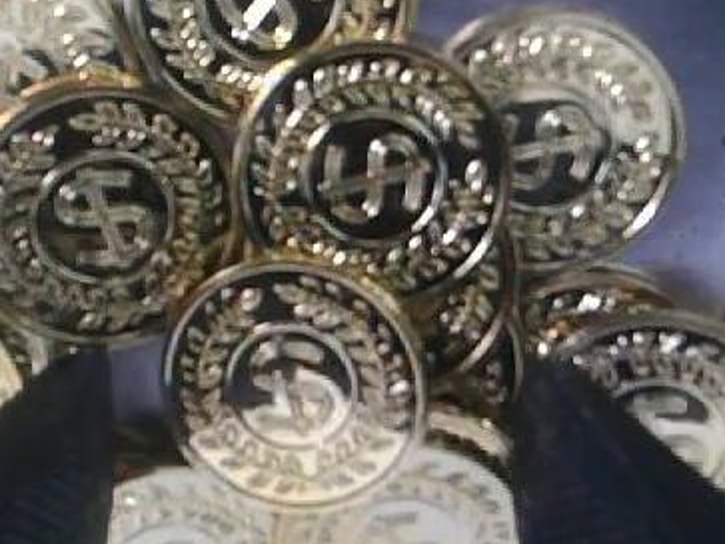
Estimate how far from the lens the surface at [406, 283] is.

That's 4.9 in.

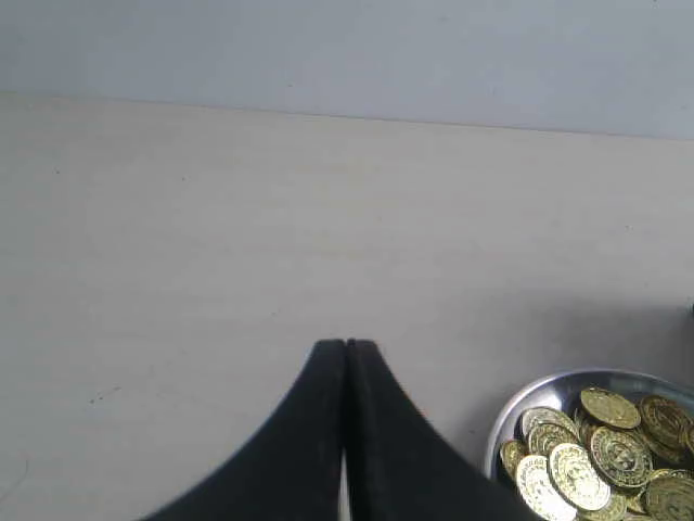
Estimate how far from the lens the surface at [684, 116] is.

That's 27.0 in.

